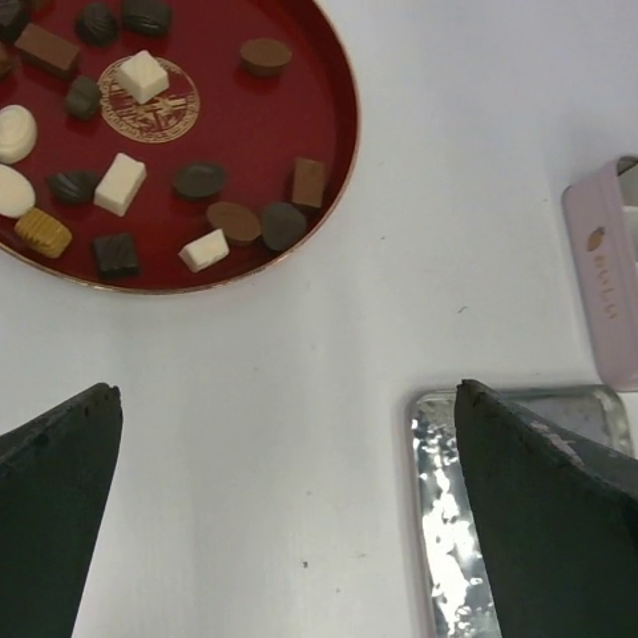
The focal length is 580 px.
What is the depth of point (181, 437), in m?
0.35
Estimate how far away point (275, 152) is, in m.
0.42
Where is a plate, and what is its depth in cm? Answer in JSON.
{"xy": [247, 122], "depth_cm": 42.1}
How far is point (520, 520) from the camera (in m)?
0.11
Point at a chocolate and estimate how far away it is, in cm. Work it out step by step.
Pixel: (43, 47)
Edge pixels: (19, 37), (76, 65)
Apparent size = √((76 - 19)² + (65 - 37)²) = 64 px
Real size ≈ 4.1 cm
Distance from the camera = focal length · real size / apparent size = 580 · 4.1 / 64 = 37.2 cm
